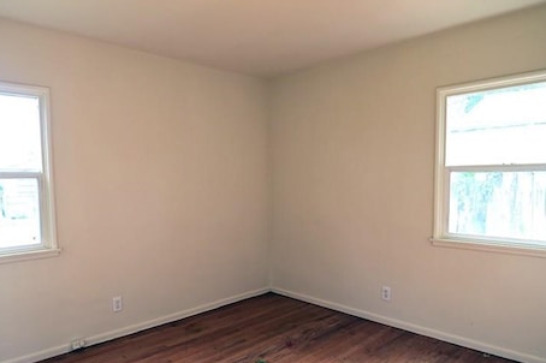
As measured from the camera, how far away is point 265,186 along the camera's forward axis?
4592 mm

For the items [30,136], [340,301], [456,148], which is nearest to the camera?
[30,136]

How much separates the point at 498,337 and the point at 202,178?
9.55 feet

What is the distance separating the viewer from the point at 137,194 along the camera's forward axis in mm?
3356

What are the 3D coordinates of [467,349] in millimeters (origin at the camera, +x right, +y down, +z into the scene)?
(1552, 1362, 3144)

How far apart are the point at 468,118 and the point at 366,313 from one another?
6.52 ft

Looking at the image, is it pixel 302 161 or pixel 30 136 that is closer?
pixel 30 136

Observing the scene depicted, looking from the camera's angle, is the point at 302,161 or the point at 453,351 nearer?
the point at 453,351

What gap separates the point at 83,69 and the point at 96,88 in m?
0.17

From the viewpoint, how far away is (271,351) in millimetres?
3021

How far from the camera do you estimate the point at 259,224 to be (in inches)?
178

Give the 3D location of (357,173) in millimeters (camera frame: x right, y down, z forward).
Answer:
(815, -67, 3842)

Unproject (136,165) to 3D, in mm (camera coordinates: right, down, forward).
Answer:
(-1251, -146, 3349)

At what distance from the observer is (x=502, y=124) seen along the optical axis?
3.12 meters

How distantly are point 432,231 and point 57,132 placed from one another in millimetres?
3200

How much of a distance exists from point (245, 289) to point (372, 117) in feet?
7.69

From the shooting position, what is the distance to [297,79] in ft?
14.1

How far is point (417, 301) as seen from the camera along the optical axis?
3.46 meters

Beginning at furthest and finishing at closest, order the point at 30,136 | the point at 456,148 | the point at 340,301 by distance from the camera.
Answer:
the point at 340,301
the point at 456,148
the point at 30,136

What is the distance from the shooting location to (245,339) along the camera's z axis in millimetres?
3235

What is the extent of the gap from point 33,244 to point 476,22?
3.80 m

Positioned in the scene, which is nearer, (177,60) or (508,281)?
(508,281)

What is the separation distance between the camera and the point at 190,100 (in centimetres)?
380
